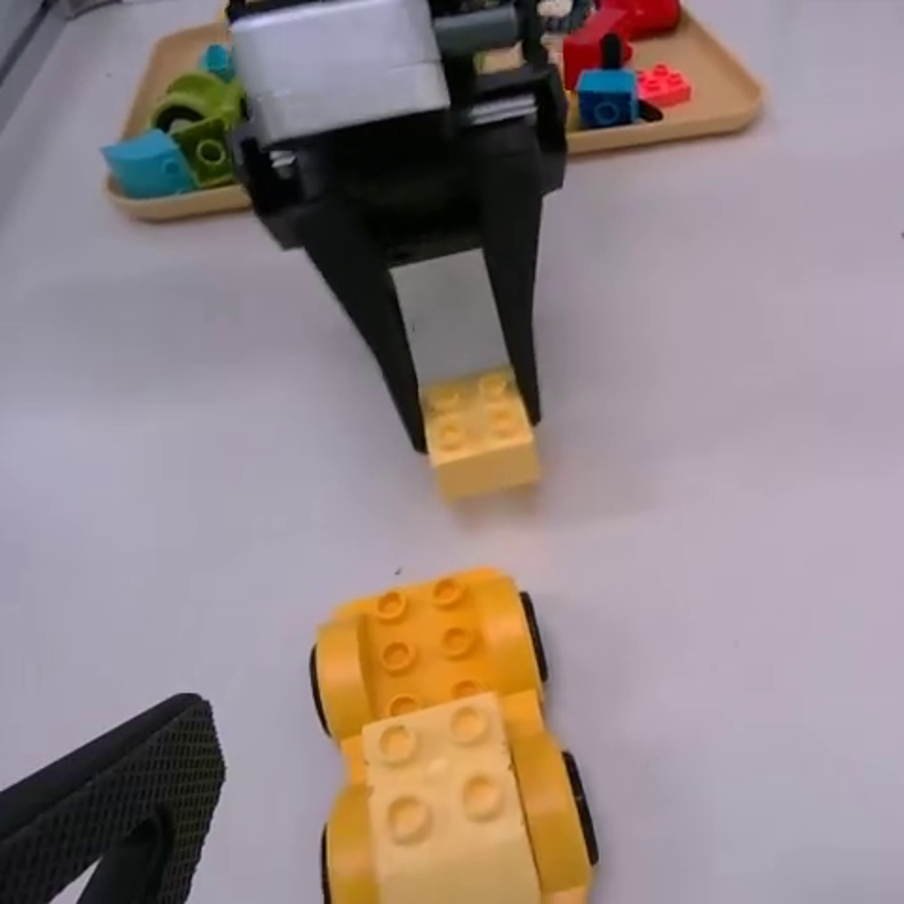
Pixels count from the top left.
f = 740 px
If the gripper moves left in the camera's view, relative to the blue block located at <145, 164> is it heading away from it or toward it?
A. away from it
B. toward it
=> B
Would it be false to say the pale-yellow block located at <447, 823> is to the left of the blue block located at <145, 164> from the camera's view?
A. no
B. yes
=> B
